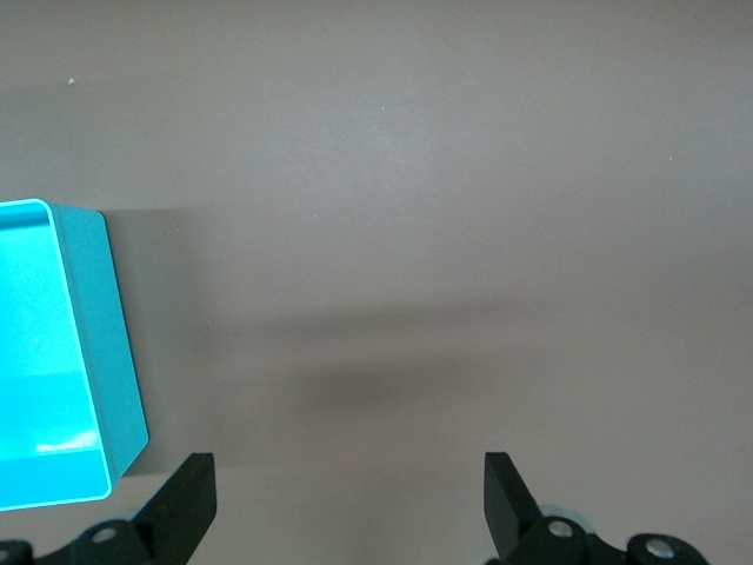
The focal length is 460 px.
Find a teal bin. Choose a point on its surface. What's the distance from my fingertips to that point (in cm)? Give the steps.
Where the fingertips would meet: pixel (351, 460), depth ≈ 16.4 cm
Teal bin: pixel (72, 412), depth ≈ 57.4 cm
Ahead = object depth − fingertip depth = 57.4 − 16.4 = 41.0 cm
Right of the fingertips ≈ -38.1 cm
Down from the fingertips ≈ 9.7 cm
Total distance = √(ahead² + right² + down²) = √(41.0² + (-38.1)² + 9.7²) = 56.8 cm
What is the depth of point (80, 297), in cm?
46.8
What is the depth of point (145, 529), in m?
0.112
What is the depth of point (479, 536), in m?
0.610
